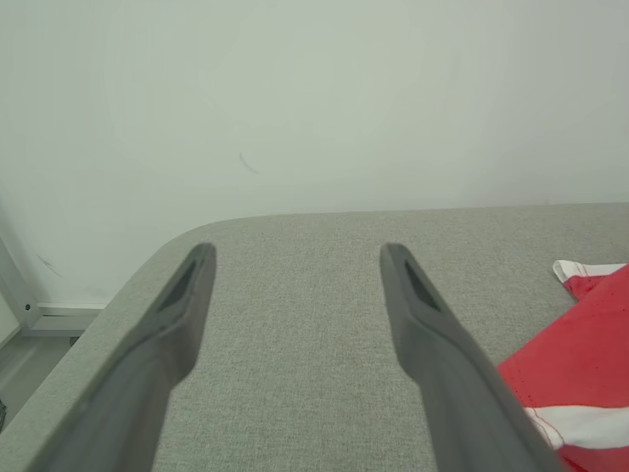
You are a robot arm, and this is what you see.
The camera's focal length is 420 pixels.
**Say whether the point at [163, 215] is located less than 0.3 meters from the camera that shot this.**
no

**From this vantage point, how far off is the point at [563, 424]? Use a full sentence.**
From where the picture was taken, the point at [563, 424] is about 0.187 meters away.

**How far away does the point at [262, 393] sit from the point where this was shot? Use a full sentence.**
From where the picture was taken, the point at [262, 393] is about 0.256 meters away.

